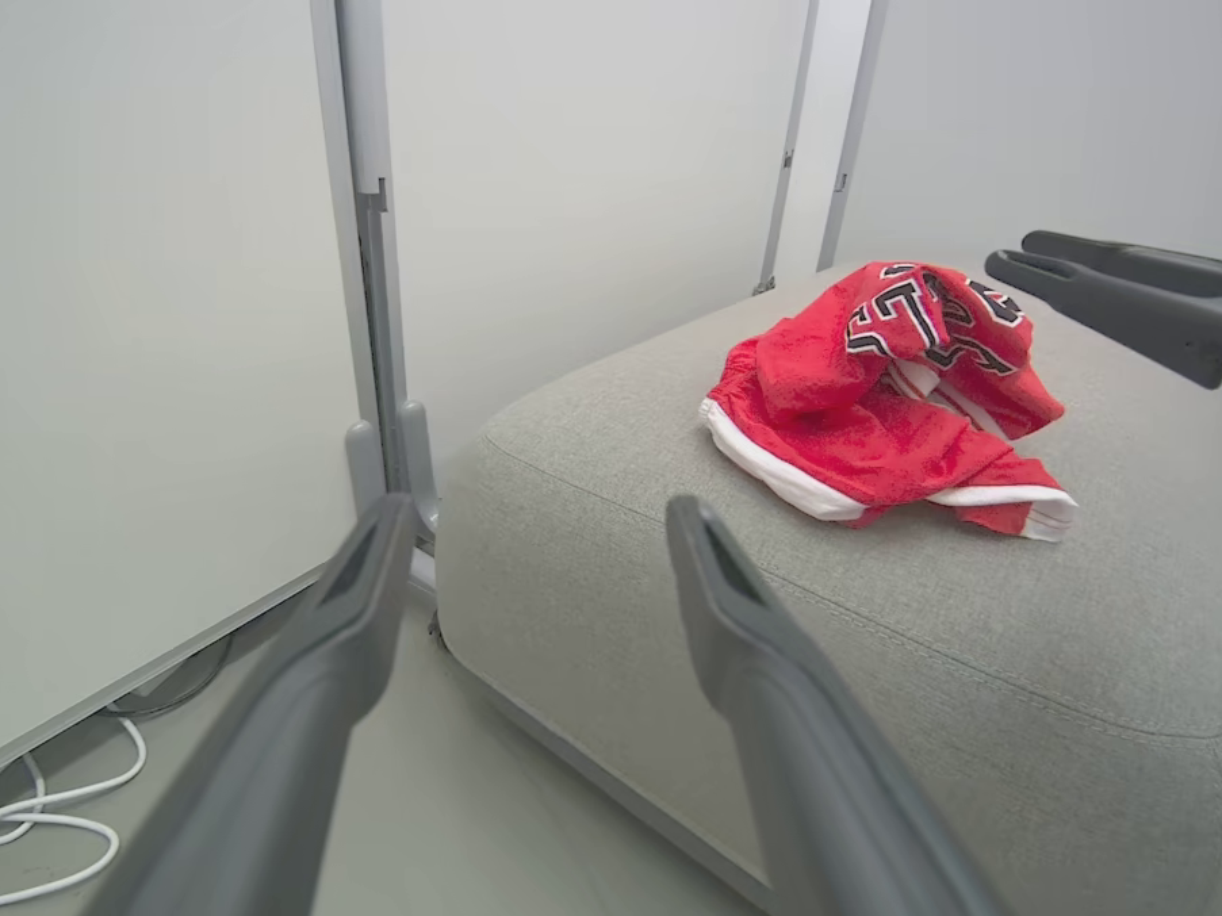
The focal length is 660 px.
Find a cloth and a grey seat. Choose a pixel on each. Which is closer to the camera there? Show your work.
Cloth: at (872, 401), depth ~ 43.1 cm
Grey seat: at (1053, 665), depth ~ 32.5 cm
Compare the depths: 32.5 < 43.1
Closer: grey seat
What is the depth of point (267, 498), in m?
0.715
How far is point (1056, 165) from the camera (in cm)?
114.9
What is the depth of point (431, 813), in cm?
61.6
